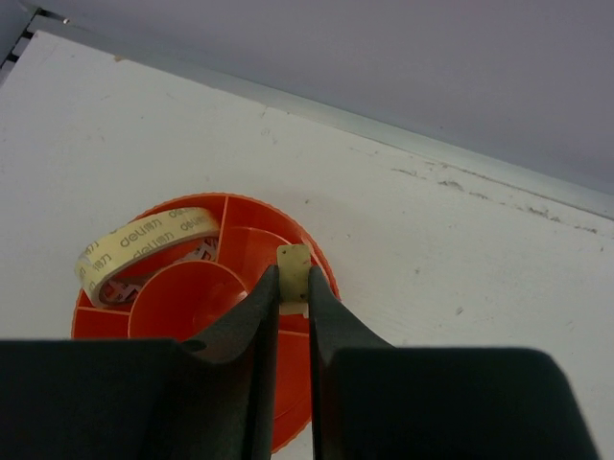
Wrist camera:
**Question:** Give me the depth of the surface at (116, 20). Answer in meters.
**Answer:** The surface at (116, 20) sits about 0.352 m away.

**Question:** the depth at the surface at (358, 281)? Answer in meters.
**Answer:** Estimated at 0.297 m.

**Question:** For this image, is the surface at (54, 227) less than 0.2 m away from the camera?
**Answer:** no

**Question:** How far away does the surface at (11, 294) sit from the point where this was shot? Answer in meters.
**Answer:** The depth is 0.299 m.

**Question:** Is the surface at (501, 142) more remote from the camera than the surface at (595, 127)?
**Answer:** yes

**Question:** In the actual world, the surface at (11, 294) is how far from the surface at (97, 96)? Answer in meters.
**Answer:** About 0.187 m apart.

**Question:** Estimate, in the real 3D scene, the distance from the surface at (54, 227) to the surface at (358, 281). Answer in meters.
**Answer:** About 0.258 m apart.

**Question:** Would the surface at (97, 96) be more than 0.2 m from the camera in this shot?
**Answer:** yes

